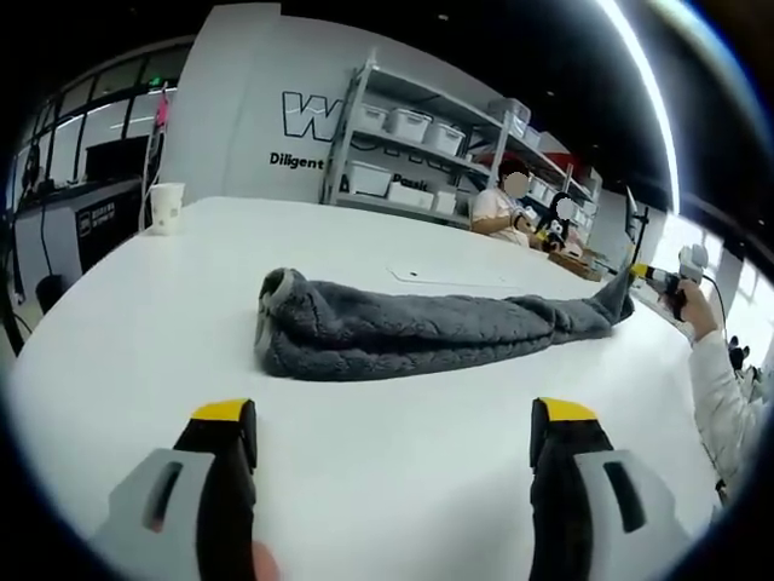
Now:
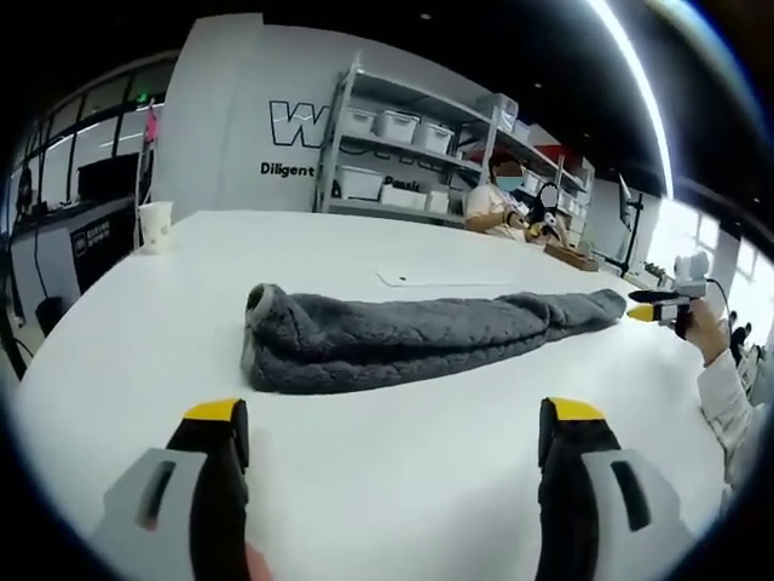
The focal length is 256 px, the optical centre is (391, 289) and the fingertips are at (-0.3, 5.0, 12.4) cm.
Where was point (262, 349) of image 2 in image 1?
[279, 334]
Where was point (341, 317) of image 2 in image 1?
[358, 306]
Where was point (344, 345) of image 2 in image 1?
[361, 333]
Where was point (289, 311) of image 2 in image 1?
[308, 296]
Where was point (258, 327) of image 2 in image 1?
[277, 311]
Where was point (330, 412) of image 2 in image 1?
[342, 400]
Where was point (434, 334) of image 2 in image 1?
[448, 328]
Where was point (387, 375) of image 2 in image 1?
[402, 366]
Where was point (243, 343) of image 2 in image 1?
[257, 328]
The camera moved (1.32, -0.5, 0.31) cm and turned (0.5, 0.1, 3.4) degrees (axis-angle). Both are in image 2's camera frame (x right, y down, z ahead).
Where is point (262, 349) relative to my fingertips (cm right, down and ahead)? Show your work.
Match in image 1: (279, 334)
Lens distortion: too large to triangulate
Depth ≈ 15.1 cm
Right of the camera ≈ -8.5 cm
Down from the camera ≈ 4.0 cm
From the fingertips = (right, down, depth) - fingertips = (-8.5, 4.0, 15.1) - (-0.3, 5.0, 12.4) = (-8.2, -1.0, 2.7) cm
Between the fingers? no
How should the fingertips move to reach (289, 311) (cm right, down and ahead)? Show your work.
Match in image 1: (308, 296)
Lens distortion: too large to triangulate
Depth ≈ 16.2 cm
Right of the camera ≈ -6.8 cm
Down from the camera ≈ 1.5 cm
From the fingertips = (right, down, depth) - fingertips = (-6.8, 1.5, 16.2) - (-0.3, 5.0, 12.4) = (-6.5, -3.5, 3.8) cm
Between the fingers? no
